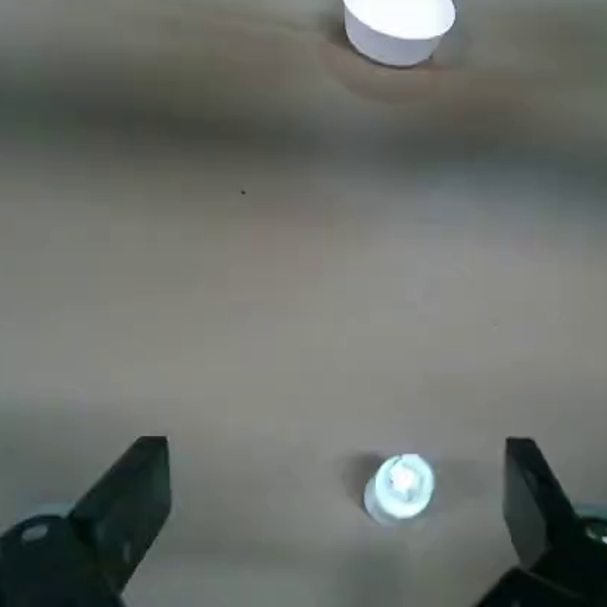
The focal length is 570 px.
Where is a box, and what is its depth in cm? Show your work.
Pixel: (400, 488)
Edges: (399, 454), (399, 522)
Size in pixels = 522 - 454 = 68 px
Physical size ≈ 3.9 cm
Depth = focal length * physical size / size in pixels = 570 * 3.9 / 68 = 32.7 cm
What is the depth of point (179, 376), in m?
0.38
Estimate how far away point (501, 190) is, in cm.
53.5
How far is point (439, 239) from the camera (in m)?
0.49
